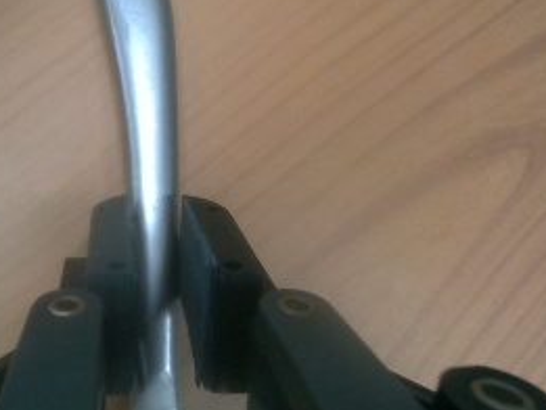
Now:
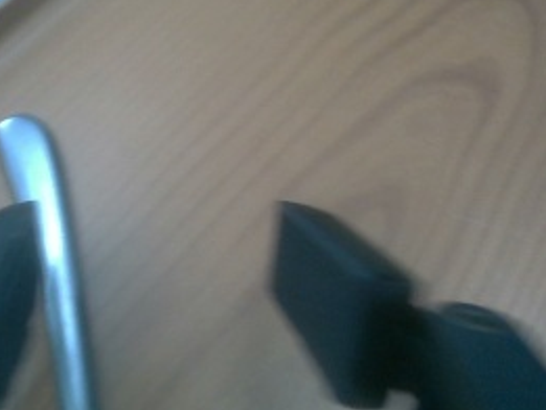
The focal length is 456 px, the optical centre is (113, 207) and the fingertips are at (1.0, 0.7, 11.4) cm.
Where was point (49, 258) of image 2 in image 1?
[147, 140]
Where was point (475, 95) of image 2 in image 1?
out of view
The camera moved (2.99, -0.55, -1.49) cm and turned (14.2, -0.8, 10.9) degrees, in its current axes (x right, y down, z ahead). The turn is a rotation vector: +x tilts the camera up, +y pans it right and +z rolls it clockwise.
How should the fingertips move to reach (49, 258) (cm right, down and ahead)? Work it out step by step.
Match in image 1: (147, 140)
Lens distortion: small
With the camera's turn undone = (147, 140) rotated by (-14.2, 0.8, -10.9) degrees = (151, 247)
Shift in x = 151 - 49 = 102 px
Pixels from centre = 151 - 113 = 38 px
Depth = (focal length * move right - pixels from centre * move ahead) / shift = (456 * 2.99 - 38 * (-1.49)) / 102 = (1363.44 - (-56.62)) / 102 = 1420.06 / 102 = 13.9 cm
Right of the camera = (x - centre x) * depth / focal length = (49 - 113) * 13.9 / 456 = -2.0 cm
Down from the camera = (y - centre y) * depth / focal length = (258 - 207) * 13.9 / 456 = 1.6 cm
Offset = (right, down, depth) - fingertips = (-2.0, 1.6, 13.9) - (1.0, 0.7, 11.4) = (-3.0, 0.9, 2.5) cm
Would the fingertips close on that exact spot? no
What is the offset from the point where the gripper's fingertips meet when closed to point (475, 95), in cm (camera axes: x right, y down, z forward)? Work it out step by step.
Match in image 1: out of view, so can't triangulate
Depth: about 17.1 cm
Right of the camera: about 13.8 cm
Down from the camera: about -4.3 cm
Offset = (right, down, depth) - fingertips = (13.8, -4.3, 17.1) - (1.0, 0.7, 11.4) = (12.8, -5.0, 5.7) cm
Would the fingertips close on that exact spot? no
